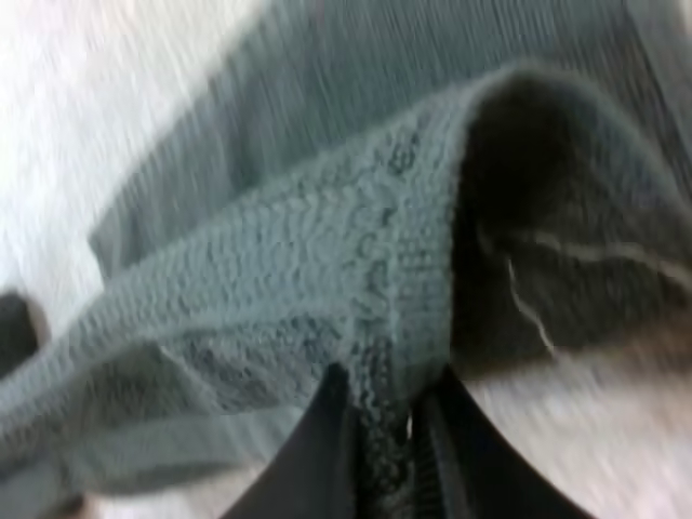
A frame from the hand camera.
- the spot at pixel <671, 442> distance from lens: 15.1 centimetres.
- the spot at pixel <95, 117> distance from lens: 32.6 centimetres.
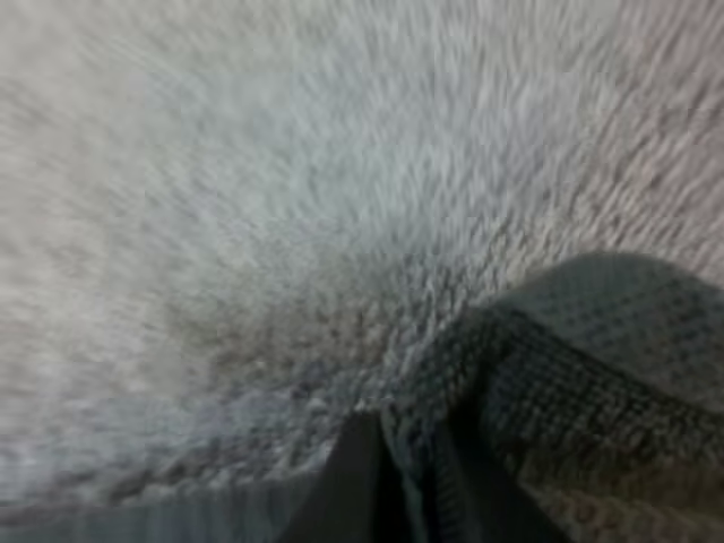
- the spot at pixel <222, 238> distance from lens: 14.7 centimetres.
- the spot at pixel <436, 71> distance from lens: 13.3 centimetres.
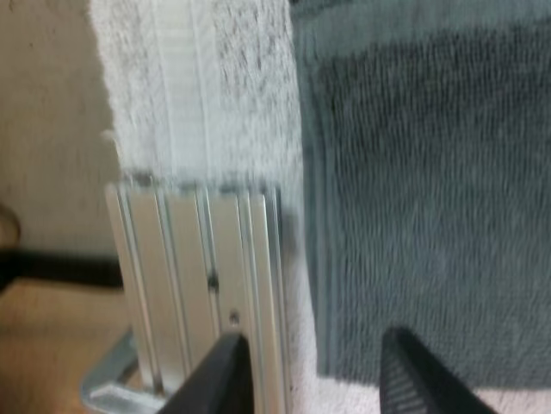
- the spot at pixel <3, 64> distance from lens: 18.2 centimetres.
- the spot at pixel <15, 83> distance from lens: 18.6 centimetres.
